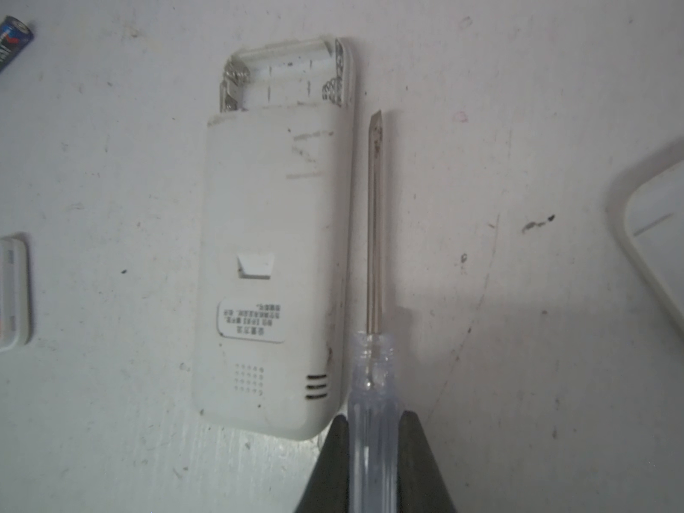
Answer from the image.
Query: What's nearer the camera in this picture, the point at [415, 219] or the point at [221, 50]?
Result: The point at [415, 219]
Query: From this vantage point, how far off is the screwdriver at [375, 222]? A rough figure will do.
Result: Around 101 millimetres
Query: which is nearer, the point at [591, 30] or the point at [168, 301]
Result: The point at [591, 30]
Query: Which one is farther, camera-wise: the point at [444, 271] or the point at [33, 169]?
Result: The point at [33, 169]
Query: Give me the direct distance from the point at [221, 50] to the screwdriver at [375, 222]. A rough figure will do.
Result: Around 102 millimetres
Query: camera to the point at [675, 435] distance pls
A rough figure will do.
Result: Around 66 millimetres
Query: Quick check: how far is the point at [415, 219] from the point at [591, 30]? A rough figure will do.
Result: Around 75 millimetres
Query: how far the point at [33, 169] from the point at [444, 271]
A rough figure will do.
Result: Around 215 millimetres
